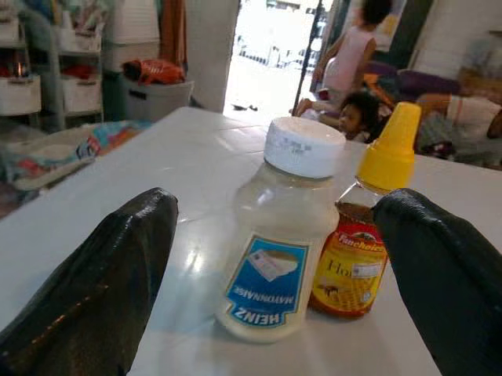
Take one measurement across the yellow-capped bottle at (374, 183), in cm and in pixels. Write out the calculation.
Physical span ≈ 15.5 cm
Opposite edges: (337, 315), (398, 104)
Span in pixels = √((398 − 337)² + (315 − 104)²) = 220 px
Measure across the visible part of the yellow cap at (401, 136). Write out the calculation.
Physical span ≈ 5.5 cm
Opposite edges: (377, 187), (416, 106)
Span in pixels = √((416 − 377)² + (187 − 106)²) = 90 px
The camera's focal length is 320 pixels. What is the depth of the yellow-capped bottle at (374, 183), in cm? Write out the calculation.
Depth = focal length × physical span ÷ span in pixels = 320 × 15.5 ÷ 220 = 22.5 cm
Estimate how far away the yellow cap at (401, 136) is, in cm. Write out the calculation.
Depth = focal length × physical span ÷ span in pixels = 320 × 5.5 ÷ 90 = 19.6 cm
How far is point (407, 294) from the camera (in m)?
0.085
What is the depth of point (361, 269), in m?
0.218
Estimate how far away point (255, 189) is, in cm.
18.6
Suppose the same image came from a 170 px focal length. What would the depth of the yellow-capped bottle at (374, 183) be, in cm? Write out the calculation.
Depth = focal length × physical span ÷ span in pixels = 170 × 15.5 ÷ 220 = 12.0 cm
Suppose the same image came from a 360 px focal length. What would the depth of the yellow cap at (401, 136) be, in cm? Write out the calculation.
Depth = focal length × physical span ÷ span in pixels = 360 × 5.5 ÷ 90 = 22.0 cm
